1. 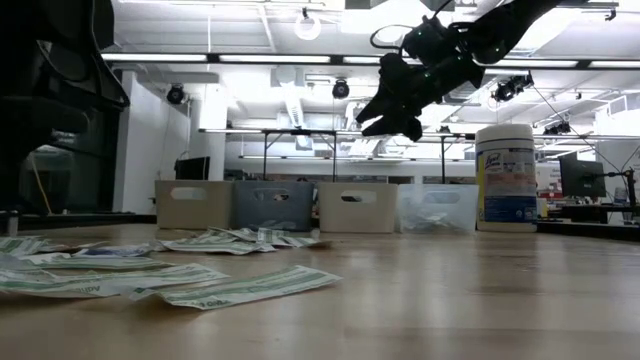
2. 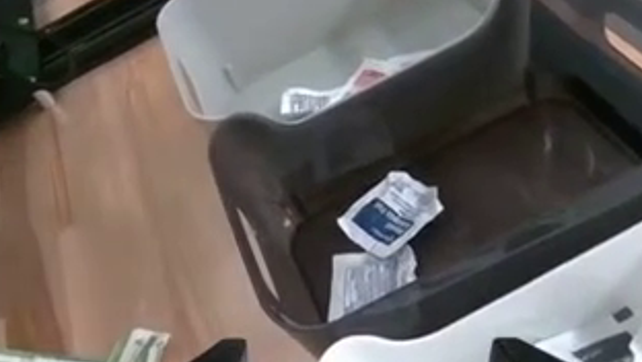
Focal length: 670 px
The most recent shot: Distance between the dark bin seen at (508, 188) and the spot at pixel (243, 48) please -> 8.1 inches
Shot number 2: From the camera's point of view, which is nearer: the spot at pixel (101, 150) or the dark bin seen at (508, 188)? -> the dark bin seen at (508, 188)
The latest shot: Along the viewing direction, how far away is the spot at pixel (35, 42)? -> 22.8 inches
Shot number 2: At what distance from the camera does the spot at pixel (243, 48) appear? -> 18.0 inches
